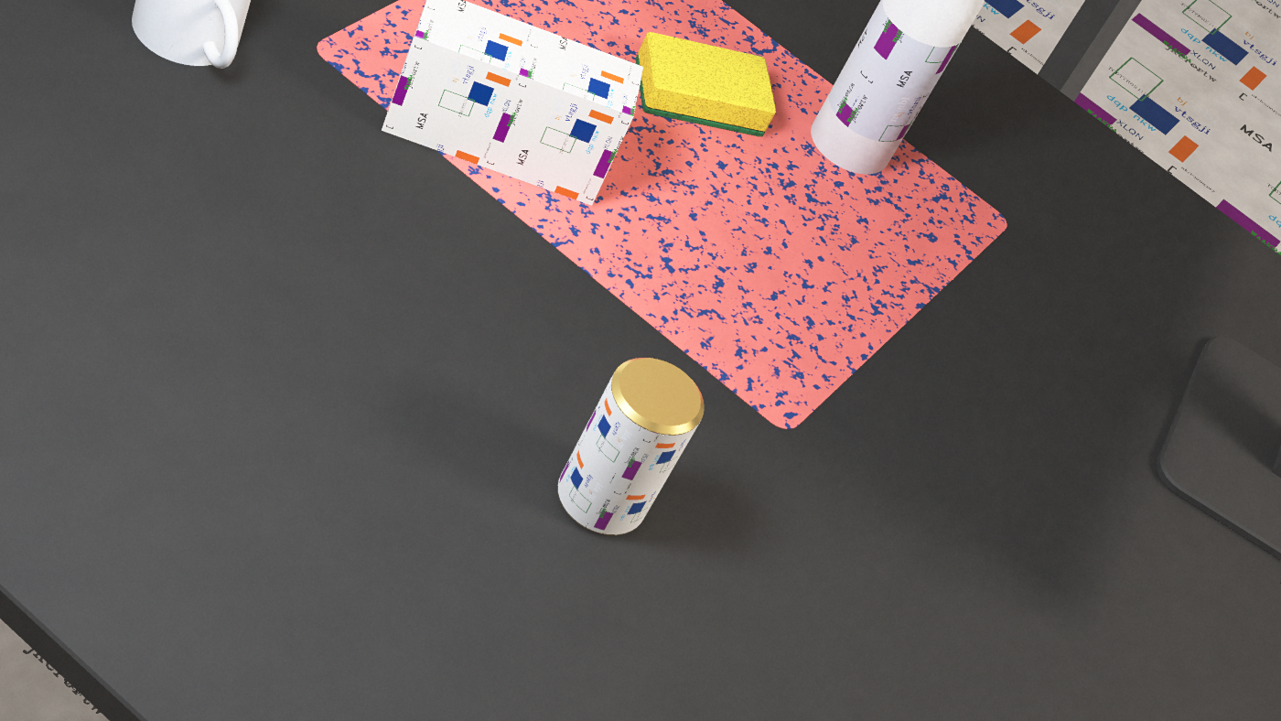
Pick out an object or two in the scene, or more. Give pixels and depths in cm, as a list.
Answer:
- sponge (705, 84): 175.4 cm
- can (629, 446): 135.8 cm

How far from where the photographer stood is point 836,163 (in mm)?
1797

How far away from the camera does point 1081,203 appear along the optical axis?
189.0cm

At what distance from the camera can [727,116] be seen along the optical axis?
1.763 meters

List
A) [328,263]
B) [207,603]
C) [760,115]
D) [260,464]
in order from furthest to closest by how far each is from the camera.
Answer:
[760,115] > [328,263] > [260,464] > [207,603]

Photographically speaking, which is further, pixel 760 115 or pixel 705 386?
pixel 760 115

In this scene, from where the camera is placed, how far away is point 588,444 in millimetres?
1387

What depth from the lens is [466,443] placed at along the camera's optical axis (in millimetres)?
1440

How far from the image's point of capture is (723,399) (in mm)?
1558

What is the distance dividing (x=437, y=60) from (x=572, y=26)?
0.847 feet

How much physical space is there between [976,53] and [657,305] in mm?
565

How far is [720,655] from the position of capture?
139.5 centimetres

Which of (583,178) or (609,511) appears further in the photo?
(583,178)

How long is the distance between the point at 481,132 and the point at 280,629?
486 millimetres

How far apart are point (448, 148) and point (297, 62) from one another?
142 millimetres

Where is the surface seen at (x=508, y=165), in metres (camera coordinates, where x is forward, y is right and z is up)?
(1.630, -0.105, 0.155)

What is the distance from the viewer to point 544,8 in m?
1.800

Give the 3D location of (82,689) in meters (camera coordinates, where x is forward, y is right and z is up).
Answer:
(1.235, -0.336, -0.198)
